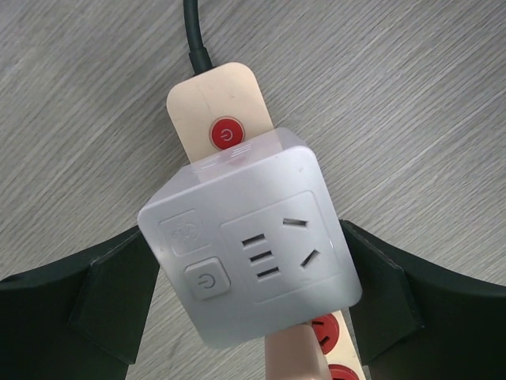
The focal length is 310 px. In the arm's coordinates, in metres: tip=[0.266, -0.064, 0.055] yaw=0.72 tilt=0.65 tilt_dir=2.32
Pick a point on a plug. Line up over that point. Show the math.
Plug: at (250, 254)
Going straight down, the gripper lands at: (248, 227)
Offset right in the picture ≈ 0.003 m
Offset up in the picture ≈ 0.009 m, after correcting for the viewing angle (in raw pixels, the point is below the landing spot)
Picture right, in the arm's axes = (cos(yaw), sin(yaw)) = (cos(0.72), sin(0.72)) = (0.752, 0.659)
Picture up, in the arm's axes = (-sin(yaw), cos(yaw)) = (-0.659, 0.752)
Move = offset right × picture right + offset up × picture up = 0.003 × (0.752, 0.659) + 0.009 × (-0.659, 0.752) = (-0.004, 0.009) m
Target = tip + move = (0.266, -0.064) + (-0.004, 0.009) = (0.262, -0.055) m
Distance to move = √((-0.004)² + 0.009²) = 0.010 m
Already lined up (within 0.02 m)? 0.010 < 0.02, so yes
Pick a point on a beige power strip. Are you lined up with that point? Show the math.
Beige power strip: at (207, 99)
Going straight down, the gripper lands at: (248, 227)
Offset right in the picture ≈ -0.020 m
Offset up in the picture ≈ 0.059 m
Picture right, in the arm's axes = (cos(yaw), sin(yaw)) = (cos(0.72), sin(0.72)) = (0.752, 0.659)
Picture up, in the arm's axes = (-sin(yaw), cos(yaw)) = (-0.659, 0.752)
Move = offset right × picture right + offset up × picture up = -0.020 × (0.752, 0.659) + 0.059 × (-0.659, 0.752) = (-0.054, 0.031) m
Target = tip + move = (0.266, -0.064) + (-0.054, 0.031) = (0.212, -0.033) m
Distance to move = √((-0.054)² + 0.031²) = 0.062 m
Lined up (within 0.02 m)? 0.062 ≥ 0.02, so no
